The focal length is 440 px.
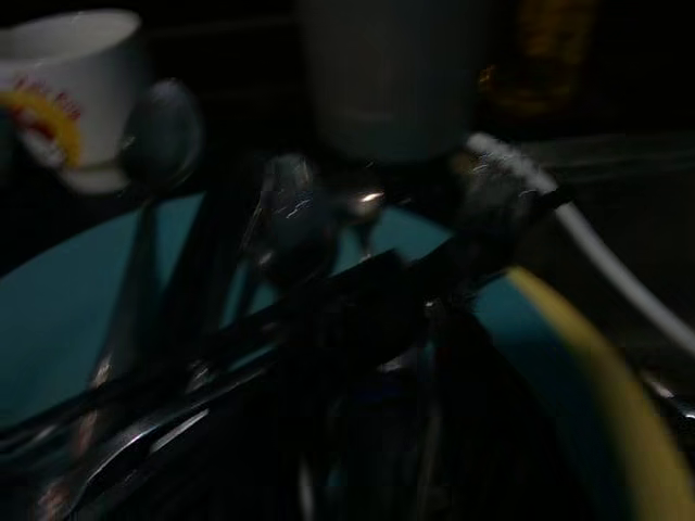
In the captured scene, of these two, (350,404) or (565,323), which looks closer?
(350,404)

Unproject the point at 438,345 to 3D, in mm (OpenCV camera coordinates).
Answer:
(20, 18, 92)

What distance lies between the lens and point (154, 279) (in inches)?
6.68

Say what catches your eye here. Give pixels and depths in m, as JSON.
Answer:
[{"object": "cutlery", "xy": [293, 217], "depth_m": 0.175}, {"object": "teal plate", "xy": [65, 316], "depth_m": 0.162}]

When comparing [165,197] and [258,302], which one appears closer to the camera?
[258,302]

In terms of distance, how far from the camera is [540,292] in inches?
5.81

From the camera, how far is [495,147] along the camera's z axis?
28.1 centimetres

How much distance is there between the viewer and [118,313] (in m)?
0.159

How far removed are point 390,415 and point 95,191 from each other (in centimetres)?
23.5

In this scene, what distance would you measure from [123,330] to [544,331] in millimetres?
141

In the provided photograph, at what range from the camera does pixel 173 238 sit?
18.6 centimetres

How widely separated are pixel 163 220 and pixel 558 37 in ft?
0.840

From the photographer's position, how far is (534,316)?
0.142 m

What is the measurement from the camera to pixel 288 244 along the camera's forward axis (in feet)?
0.552

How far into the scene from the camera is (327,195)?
7.49 inches

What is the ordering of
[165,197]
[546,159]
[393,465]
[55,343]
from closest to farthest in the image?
[393,465], [55,343], [165,197], [546,159]

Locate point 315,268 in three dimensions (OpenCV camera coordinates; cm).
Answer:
(-1.1, 0.4, 16.6)

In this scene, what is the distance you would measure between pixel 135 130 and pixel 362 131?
117mm
